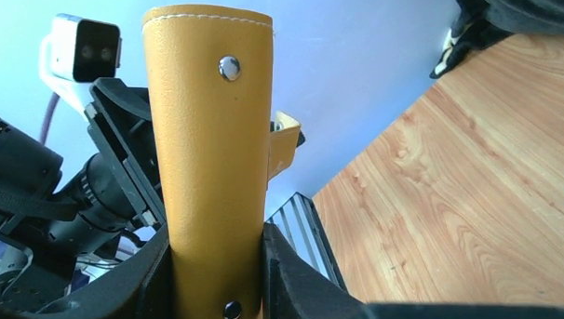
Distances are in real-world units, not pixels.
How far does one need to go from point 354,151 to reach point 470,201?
0.257 meters

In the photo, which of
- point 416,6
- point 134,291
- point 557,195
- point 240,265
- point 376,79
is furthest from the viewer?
point 376,79

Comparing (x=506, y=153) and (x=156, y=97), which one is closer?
(x=156, y=97)

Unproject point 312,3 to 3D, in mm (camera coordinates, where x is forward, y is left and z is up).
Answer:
(565, -39, 213)

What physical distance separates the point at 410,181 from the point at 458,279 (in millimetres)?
154

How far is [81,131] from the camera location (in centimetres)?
57.8

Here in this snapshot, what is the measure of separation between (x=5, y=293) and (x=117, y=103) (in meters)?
0.183

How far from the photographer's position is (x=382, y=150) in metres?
0.640

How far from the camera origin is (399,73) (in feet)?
2.128

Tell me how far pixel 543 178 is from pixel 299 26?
1.148 feet

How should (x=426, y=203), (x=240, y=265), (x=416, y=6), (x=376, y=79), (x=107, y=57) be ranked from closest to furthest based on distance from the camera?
(x=240, y=265) < (x=107, y=57) < (x=426, y=203) < (x=416, y=6) < (x=376, y=79)

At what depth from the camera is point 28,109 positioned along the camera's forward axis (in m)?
0.551

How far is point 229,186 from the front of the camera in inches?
4.30

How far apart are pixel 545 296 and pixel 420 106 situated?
0.318 m

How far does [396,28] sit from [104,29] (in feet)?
1.504

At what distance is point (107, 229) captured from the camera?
28.2 cm

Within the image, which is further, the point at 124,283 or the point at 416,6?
the point at 416,6

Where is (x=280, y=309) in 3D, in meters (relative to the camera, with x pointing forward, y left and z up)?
(0.033, 0.000, -0.013)

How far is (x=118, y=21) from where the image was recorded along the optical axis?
0.519 meters

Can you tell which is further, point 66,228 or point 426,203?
point 426,203

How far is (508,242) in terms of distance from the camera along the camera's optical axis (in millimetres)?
432

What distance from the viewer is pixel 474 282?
0.435 metres

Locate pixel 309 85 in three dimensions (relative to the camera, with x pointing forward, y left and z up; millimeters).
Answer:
(632, -40, 114)
